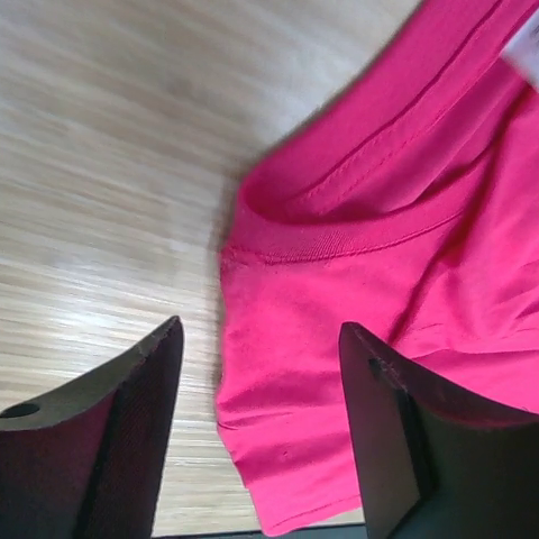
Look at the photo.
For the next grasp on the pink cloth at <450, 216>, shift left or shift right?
Easy: right.
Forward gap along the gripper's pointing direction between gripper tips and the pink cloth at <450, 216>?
About 47 mm.
